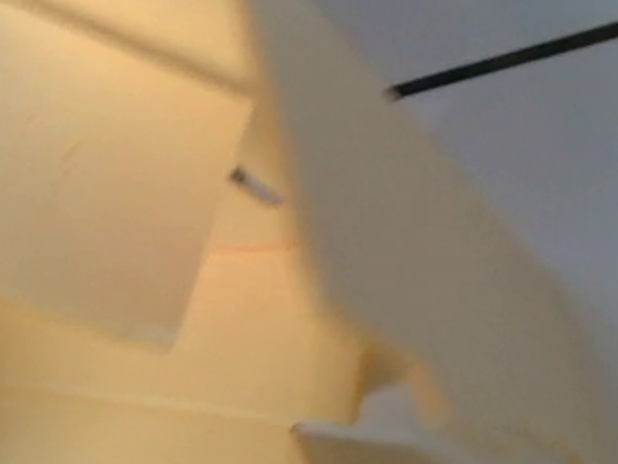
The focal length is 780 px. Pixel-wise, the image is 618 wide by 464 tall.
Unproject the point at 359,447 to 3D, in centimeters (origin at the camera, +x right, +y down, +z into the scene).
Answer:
(1.0, 4.3, 15.4)

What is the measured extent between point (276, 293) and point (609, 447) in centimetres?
7.4

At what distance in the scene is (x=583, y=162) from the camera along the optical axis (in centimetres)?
15.4

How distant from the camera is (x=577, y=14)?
0.544 feet

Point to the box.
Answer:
(69,160)

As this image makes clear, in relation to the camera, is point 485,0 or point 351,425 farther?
point 485,0

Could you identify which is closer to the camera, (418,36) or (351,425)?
(351,425)

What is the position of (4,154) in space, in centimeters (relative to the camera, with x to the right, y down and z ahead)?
(-3.5, -0.9, 8.6)

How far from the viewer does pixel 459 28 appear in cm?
17.9

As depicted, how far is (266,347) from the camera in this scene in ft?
0.564

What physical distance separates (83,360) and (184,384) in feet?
0.117

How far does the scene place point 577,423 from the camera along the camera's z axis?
13.3 cm

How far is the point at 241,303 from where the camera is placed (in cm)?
17.9

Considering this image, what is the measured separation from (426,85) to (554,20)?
28 millimetres

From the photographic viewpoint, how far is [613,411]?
0.135 meters

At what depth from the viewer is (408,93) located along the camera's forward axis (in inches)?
7.05

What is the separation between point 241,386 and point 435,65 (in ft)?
0.272
